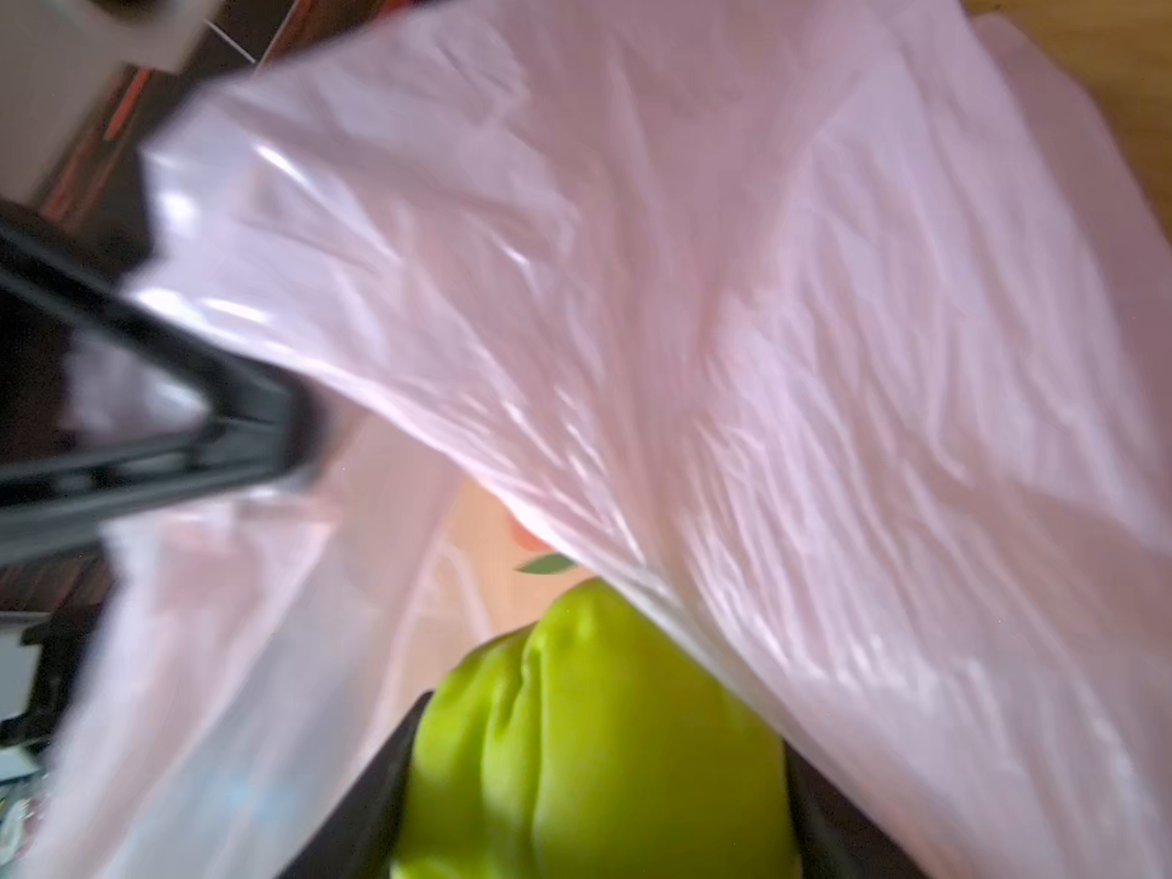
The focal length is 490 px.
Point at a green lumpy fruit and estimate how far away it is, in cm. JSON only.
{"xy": [597, 759], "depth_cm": 6.4}
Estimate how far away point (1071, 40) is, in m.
0.226
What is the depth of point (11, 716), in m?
0.239
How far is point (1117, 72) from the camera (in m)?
0.213
